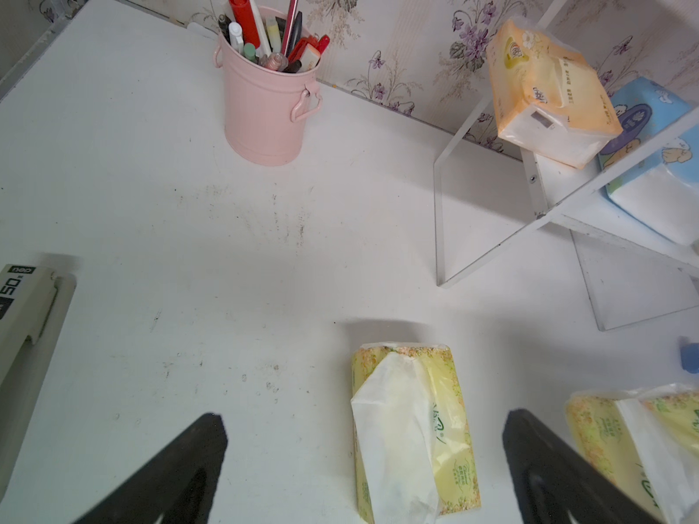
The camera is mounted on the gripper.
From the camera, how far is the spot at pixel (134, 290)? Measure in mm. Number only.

269

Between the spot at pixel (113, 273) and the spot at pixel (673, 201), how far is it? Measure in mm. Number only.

490

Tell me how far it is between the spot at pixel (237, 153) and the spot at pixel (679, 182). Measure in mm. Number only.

431

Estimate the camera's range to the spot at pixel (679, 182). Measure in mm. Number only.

224

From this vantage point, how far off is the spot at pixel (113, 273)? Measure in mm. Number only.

270

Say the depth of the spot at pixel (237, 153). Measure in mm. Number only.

358

